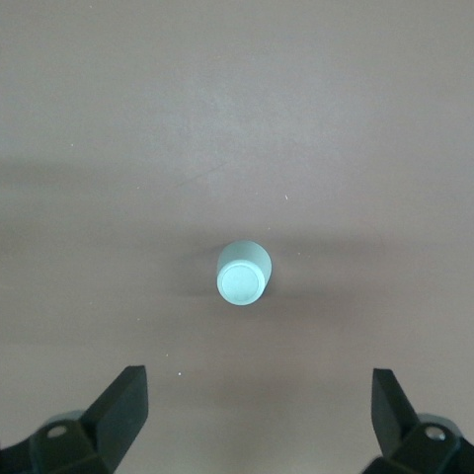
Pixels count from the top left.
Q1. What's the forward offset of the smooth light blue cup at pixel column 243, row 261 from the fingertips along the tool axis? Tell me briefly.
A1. Something like 28.5 cm.

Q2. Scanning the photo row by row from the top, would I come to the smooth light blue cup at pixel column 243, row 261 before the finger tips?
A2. Yes.

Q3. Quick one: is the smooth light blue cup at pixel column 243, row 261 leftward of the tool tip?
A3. yes

